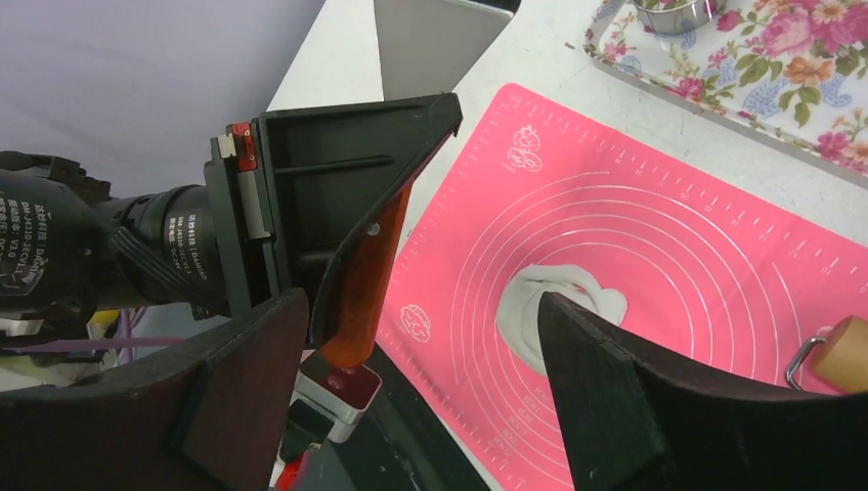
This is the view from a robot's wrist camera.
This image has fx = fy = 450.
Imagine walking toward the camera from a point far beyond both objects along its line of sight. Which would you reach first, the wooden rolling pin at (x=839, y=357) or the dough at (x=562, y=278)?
the dough
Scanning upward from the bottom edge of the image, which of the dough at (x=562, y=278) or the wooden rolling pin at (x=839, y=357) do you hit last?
the dough
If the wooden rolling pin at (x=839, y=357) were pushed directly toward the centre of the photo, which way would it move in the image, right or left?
left
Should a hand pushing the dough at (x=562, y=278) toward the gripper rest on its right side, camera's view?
yes
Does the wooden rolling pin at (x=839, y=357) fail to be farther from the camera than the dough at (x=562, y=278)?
yes
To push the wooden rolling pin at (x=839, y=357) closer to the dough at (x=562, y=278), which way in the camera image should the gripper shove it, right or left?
left
